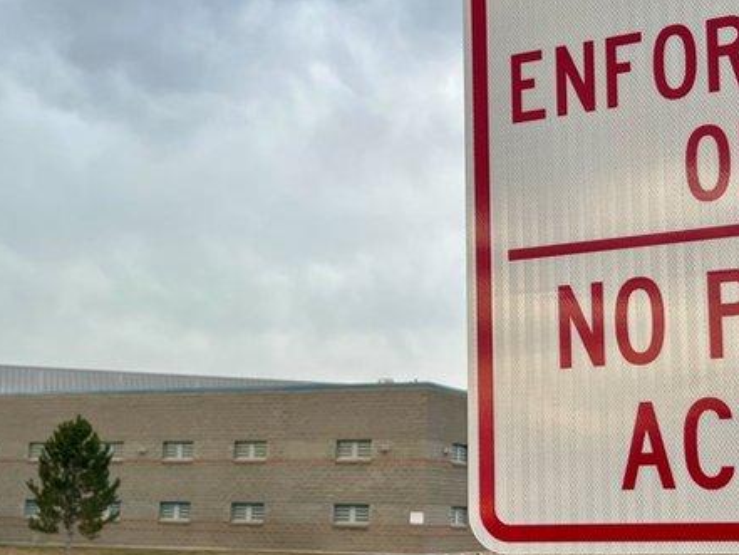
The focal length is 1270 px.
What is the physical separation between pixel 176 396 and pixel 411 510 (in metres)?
13.8

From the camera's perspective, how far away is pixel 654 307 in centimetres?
166

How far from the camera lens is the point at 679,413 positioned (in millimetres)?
1627

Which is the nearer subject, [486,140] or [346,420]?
[486,140]

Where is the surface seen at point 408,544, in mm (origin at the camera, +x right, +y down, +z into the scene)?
(1614, 10961, 52303)

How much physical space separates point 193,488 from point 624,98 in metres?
58.1

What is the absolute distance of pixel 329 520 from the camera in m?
54.5

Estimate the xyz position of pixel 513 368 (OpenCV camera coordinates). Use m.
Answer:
(0.20, 0.13, 1.76)

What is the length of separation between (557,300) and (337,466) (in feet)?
177

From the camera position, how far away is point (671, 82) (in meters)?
1.71

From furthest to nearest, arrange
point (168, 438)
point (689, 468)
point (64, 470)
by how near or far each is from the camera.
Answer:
point (168, 438) → point (64, 470) → point (689, 468)

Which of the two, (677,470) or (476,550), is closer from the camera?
(677,470)

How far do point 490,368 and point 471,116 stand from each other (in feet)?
1.27

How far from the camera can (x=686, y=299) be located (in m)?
1.64

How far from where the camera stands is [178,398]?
6020 centimetres

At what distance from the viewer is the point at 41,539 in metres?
61.1

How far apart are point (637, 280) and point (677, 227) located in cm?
9

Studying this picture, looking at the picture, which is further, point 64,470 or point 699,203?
point 64,470

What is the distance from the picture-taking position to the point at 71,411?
6278cm

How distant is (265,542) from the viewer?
55.5m

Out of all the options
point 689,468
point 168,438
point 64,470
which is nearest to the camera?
point 689,468

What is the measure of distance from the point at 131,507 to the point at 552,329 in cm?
5965

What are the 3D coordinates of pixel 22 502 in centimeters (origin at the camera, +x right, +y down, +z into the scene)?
(-1642, 1070, 6229)
